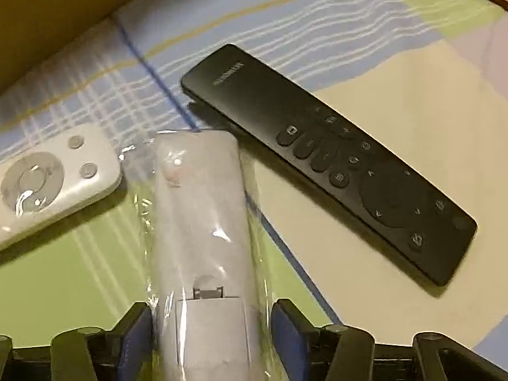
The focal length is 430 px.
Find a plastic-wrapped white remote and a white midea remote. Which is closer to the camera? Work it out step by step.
Plastic-wrapped white remote: at (204, 247), depth ≈ 14.2 cm
White midea remote: at (15, 201), depth ≈ 17.2 cm
Depths: 14.2 < 17.2
Closer to the camera: plastic-wrapped white remote
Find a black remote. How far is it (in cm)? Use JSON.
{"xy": [331, 161], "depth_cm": 17.4}
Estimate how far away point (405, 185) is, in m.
0.170
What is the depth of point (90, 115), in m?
0.209
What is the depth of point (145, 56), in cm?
22.5
